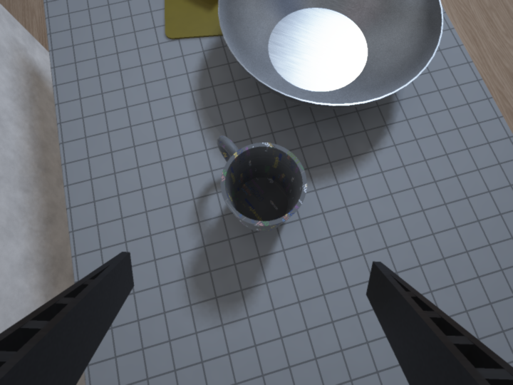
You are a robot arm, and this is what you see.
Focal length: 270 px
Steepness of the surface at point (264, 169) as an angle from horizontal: 87 deg
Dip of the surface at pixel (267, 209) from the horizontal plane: 0 deg
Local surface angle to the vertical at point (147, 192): 90 deg
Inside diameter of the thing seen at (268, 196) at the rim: 6.5 cm
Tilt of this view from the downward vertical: 14 deg
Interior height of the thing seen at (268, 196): 7.9 cm
